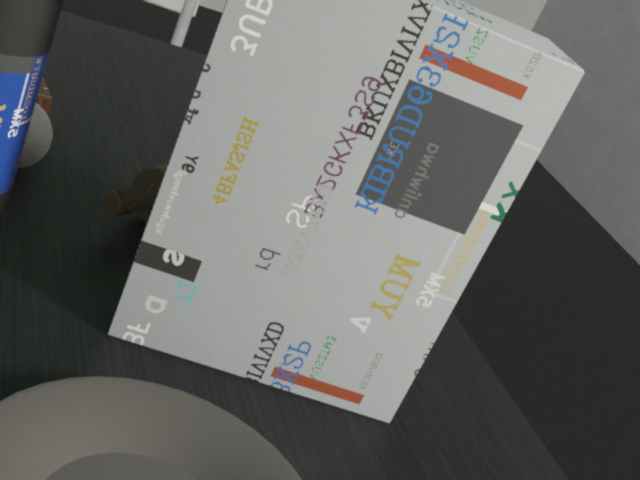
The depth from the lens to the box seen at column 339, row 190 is 400 millimeters.
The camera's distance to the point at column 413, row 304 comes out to 429 millimeters.
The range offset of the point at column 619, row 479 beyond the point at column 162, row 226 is 1881 millimeters.
